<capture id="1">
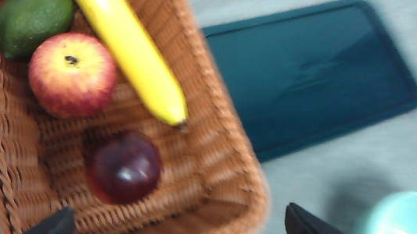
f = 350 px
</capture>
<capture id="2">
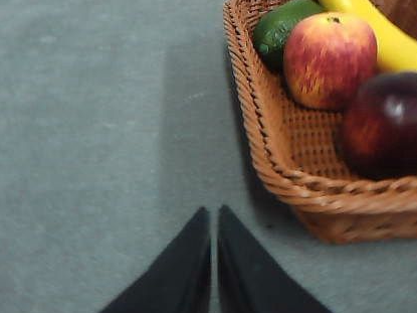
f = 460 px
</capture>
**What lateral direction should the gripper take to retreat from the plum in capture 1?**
right

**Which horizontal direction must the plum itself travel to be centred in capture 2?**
left

